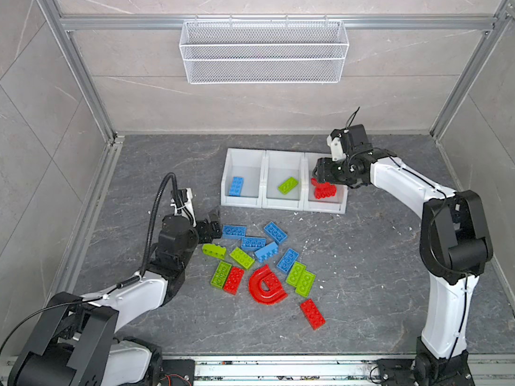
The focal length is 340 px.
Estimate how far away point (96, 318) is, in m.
0.447
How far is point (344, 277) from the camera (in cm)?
90.3
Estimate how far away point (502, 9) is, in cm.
90.7
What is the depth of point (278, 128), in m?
1.263
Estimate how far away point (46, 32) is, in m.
0.915
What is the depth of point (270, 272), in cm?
90.1
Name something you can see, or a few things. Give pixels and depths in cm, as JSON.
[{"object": "blue lego brick near bin", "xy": [236, 186], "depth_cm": 106.6}, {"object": "green lego brick", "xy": [287, 186], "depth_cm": 107.7}, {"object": "red arch lego piece", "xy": [264, 286], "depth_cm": 88.6}, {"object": "green lego brick", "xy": [219, 275], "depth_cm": 88.7}, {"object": "green lego brick", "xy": [207, 248], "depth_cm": 92.3}, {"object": "blue lego brick", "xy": [229, 232], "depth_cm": 96.1}]
